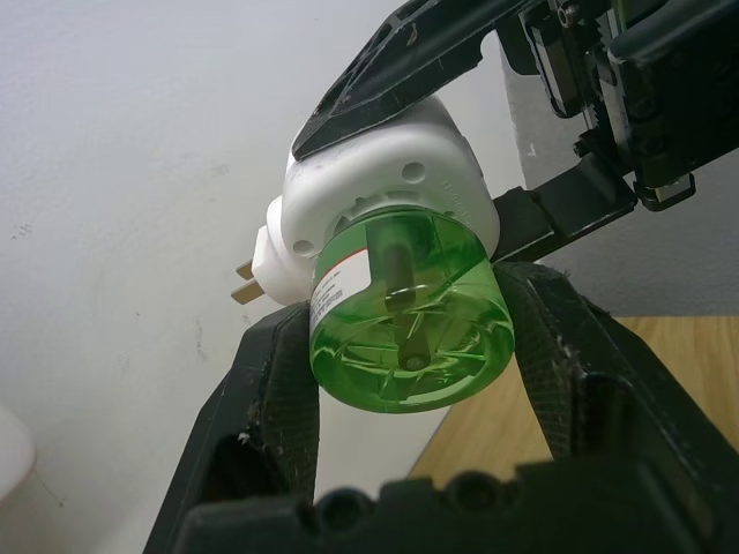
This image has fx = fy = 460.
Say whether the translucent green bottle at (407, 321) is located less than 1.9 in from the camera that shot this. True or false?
False.

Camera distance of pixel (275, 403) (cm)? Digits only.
7

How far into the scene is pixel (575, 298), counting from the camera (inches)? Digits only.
3

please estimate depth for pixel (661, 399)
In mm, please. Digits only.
61

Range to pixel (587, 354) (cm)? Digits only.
7

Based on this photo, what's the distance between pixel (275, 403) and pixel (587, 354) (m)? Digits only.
0.05

